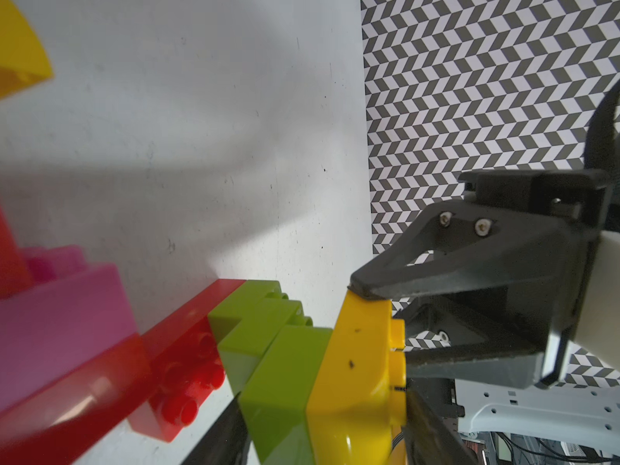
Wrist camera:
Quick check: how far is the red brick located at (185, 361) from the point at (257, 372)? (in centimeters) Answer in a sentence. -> The vector from the red brick located at (185, 361) to the point at (257, 372) has a length of 3.9 cm.
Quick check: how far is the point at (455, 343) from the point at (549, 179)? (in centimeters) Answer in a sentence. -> The vector from the point at (455, 343) to the point at (549, 179) has a length of 8.8 cm.
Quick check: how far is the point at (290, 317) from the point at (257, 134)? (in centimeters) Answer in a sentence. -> The vector from the point at (290, 317) to the point at (257, 134) has a length of 12.7 cm.
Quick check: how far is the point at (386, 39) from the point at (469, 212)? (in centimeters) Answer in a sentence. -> The vector from the point at (386, 39) to the point at (469, 212) has a length of 58.8 cm.
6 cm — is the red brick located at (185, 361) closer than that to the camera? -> no
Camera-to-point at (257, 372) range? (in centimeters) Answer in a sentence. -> From the viewpoint of this photo, the point at (257, 372) is 7.9 cm away.
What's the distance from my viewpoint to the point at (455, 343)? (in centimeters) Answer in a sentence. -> From the viewpoint of this photo, the point at (455, 343) is 14.1 cm away.
